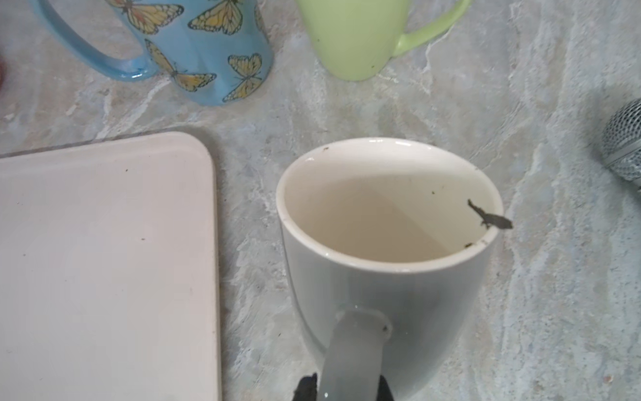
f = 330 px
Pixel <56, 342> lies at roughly 24.1 cm from the camera.
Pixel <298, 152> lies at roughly 26.1 cm from the camera.
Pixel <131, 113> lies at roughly 29.1 cm from the camera.
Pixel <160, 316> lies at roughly 23.6 cm from the camera.
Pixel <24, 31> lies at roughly 33.3 cm from the camera.
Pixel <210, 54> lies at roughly 22.6 cm from the camera.
